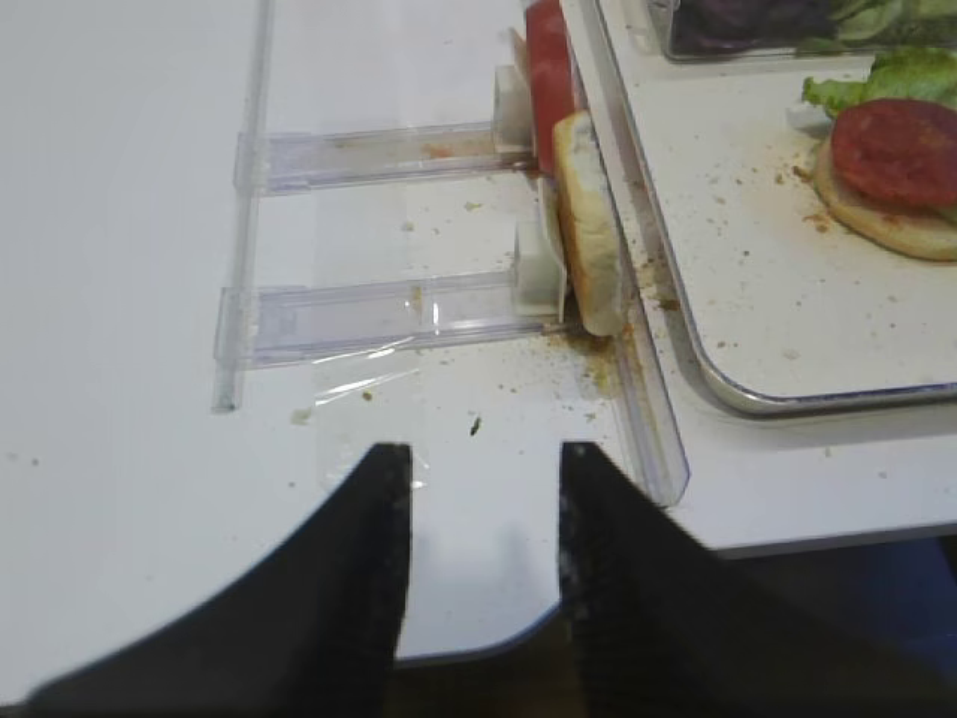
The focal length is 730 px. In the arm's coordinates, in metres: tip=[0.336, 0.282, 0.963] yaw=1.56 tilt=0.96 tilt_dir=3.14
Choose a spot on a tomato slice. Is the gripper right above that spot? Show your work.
Tomato slice: pixel (891, 145)
Spot straight below the gripper: (484, 659)
Gap right in the image ≈ 0.187 m
Gap up in the image ≈ 0.207 m
Image right, in the arm's axes = (cos(yaw), sin(yaw)) = (cos(1.56), sin(1.56)) = (0.011, 1.000)
Image up, in the arm's axes = (-sin(yaw), cos(yaw)) = (-1.000, 0.011)
Move = gap right × image right + gap up × image up = 0.187 × (0.011, 1.000) + 0.207 × (-1.000, 0.011) = (-0.205, 0.189) m
Goal = tip + move = (0.336, 0.282) + (-0.205, 0.189) = (0.131, 0.471) m
Distance to move = √((-0.205)² + 0.189²) = 0.279 m
Lined up (within 0.02 m)? 0.279 ≥ 0.02, so no
